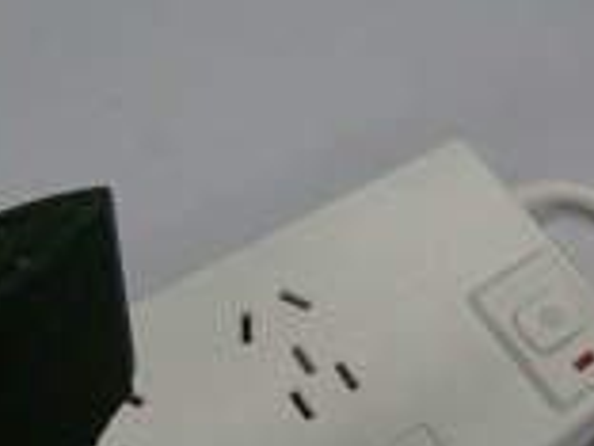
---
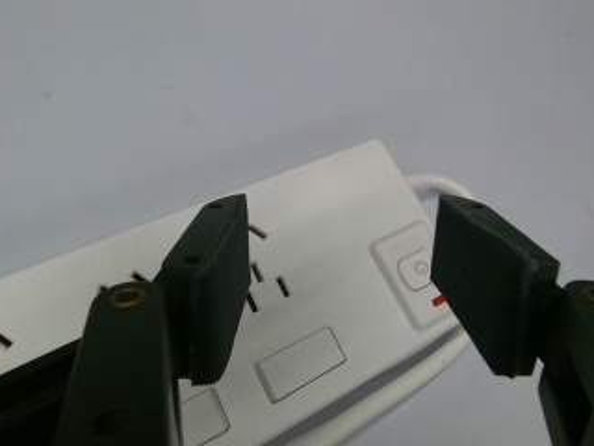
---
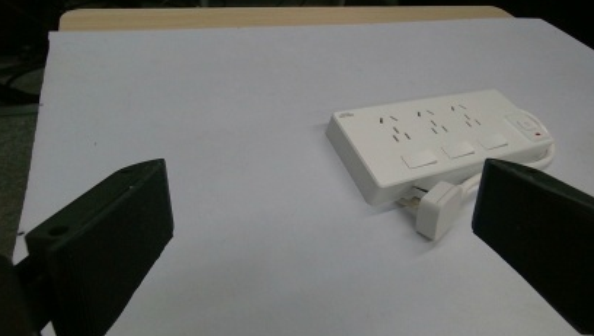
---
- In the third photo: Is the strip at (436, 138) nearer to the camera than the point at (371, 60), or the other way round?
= strip at (436, 138)
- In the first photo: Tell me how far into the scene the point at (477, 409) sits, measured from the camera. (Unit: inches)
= 7.7
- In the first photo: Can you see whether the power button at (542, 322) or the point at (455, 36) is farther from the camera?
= point at (455, 36)
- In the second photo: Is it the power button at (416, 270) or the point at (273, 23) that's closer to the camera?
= power button at (416, 270)
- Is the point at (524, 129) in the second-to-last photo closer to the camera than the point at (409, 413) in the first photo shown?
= No
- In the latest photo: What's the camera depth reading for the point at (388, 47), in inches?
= 16.7
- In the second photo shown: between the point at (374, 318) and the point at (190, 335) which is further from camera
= point at (374, 318)
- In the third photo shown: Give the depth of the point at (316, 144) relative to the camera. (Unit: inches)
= 11.5
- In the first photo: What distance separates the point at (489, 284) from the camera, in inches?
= 8.3
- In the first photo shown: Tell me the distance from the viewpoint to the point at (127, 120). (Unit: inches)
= 10.4
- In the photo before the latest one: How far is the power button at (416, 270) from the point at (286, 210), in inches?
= 2.2
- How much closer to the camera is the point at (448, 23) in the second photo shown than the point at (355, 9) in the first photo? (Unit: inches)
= 1.7
